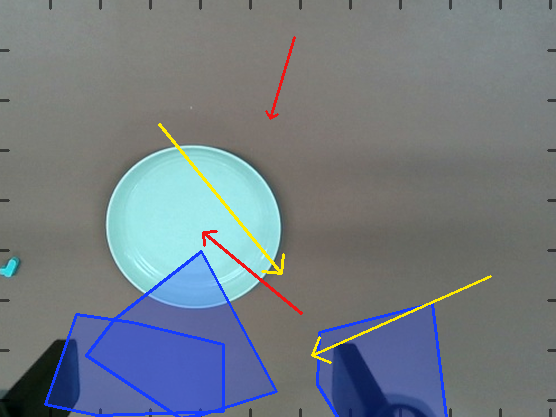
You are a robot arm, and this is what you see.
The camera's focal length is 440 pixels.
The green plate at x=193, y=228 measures 199 mm across.
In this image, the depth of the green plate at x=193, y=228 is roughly 515 mm.
